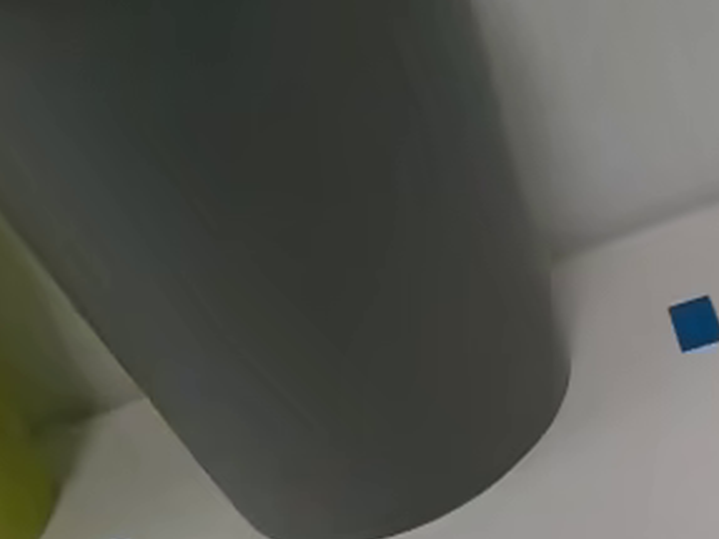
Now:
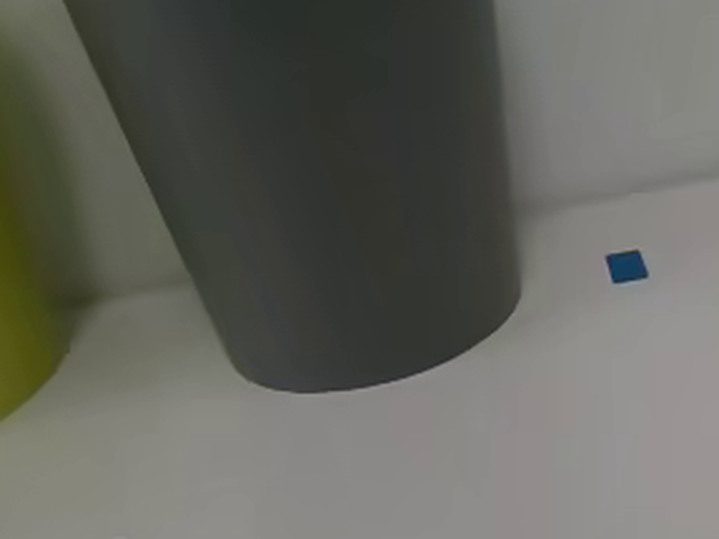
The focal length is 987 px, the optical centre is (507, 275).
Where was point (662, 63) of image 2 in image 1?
[709, 51]
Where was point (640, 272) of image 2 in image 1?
[712, 331]
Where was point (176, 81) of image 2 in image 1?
[78, 214]
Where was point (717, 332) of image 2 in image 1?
out of view
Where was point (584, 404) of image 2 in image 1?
out of view
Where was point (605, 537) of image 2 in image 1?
out of view
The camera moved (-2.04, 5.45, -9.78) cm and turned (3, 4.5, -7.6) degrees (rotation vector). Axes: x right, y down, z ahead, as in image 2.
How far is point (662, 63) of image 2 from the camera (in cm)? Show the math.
In image 1: (709, 51)
Lens distortion: small
Corrected for the turn = (709, 51) rotated by (-3, -4.5, 7.6) degrees = (652, 130)
Parallax in y = 130 - 63 = 67 px
Pixels from centre = 130 - 275 = -145 px
Depth = (focal length * move down - pixels from centre * move ahead) / parallax = (987 * 5.45 - (-145) * (-9.78)) / 67 = (5379.15 - 1418.1) / 67 = 3961.05 / 67 = 59.1 cm
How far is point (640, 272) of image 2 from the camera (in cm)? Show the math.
In image 1: (712, 331)
Lens distortion: small
Corrected for the turn = (712, 331) rotated by (-3, -4.5, 7.6) degrees = (621, 403)
Parallax in y = 403 - 272 = 131 px
Pixels from centre = 403 - 275 = 128 px
Depth = (focal length * move down - pixels from centre * move ahead) / parallax = (987 * 5.45 - 128 * (-9.78)) / 131 = (5379.15 - (-1251.84)) / 131 = 6630.99 / 131 = 50.6 cm
